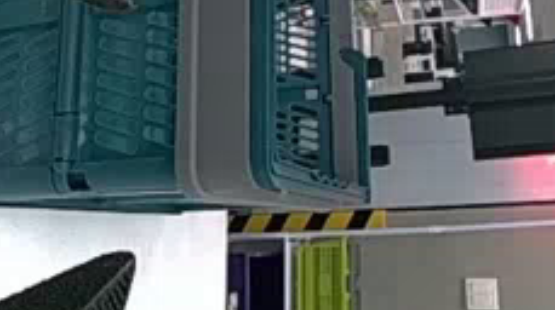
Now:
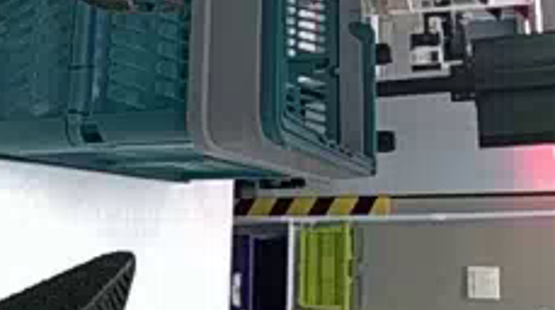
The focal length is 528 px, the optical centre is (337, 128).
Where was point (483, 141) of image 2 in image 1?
[478, 154]
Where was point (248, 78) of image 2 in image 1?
[237, 125]
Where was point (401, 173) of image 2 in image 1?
[396, 187]
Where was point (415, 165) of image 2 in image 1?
[410, 179]
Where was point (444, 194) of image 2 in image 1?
[440, 206]
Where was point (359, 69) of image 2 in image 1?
[351, 96]
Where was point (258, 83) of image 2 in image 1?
[247, 130]
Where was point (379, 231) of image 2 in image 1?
[376, 245]
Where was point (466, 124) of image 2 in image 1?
[460, 137]
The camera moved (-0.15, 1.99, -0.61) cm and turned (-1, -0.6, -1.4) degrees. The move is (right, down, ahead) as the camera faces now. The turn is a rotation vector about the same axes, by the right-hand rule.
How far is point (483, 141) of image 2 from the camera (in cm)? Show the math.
Match in image 1: (478, 154)
Lens distortion: small
Corrected for the turn = (478, 154) rotated by (1, 0.6, 1.4) degrees = (483, 148)
Disparity in y = 148 - 141 = 7 px, too small to triangulate
Depth ≈ 161.5 cm
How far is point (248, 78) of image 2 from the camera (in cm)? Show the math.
Match in image 1: (237, 125)
Lens distortion: small
Corrected for the turn = (237, 125) rotated by (1, 0.6, 1.4) degrees = (243, 113)
Disparity in y = 113 - 78 = 35 px
Pixels from centre = 113 - 128 = -15 px
Depth = (focal length * move down - pixels from centre * move ahead) / disparity = (528 * 1.99 - (-15) * (-0.61)) / 35 = (1050.72 - 9.15) / 35 = 1041.57 / 35 = 29.8 cm
